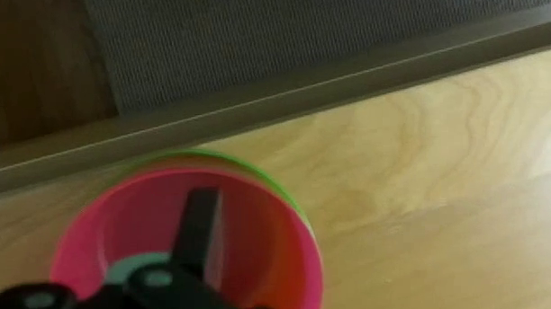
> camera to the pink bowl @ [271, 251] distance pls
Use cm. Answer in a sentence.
In camera coordinates, the pink bowl @ [271, 251] has a depth of 31.9 centimeters.
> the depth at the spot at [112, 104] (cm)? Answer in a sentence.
The range from the camera to the spot at [112, 104] is 108.7 centimeters.
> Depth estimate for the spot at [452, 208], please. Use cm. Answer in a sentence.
The range from the camera to the spot at [452, 208] is 36.2 centimeters.
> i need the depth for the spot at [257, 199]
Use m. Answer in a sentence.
The distance from the camera to the spot at [257, 199] is 0.307 meters.
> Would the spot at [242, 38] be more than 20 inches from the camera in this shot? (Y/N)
Y.
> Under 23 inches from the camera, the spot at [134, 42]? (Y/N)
N.
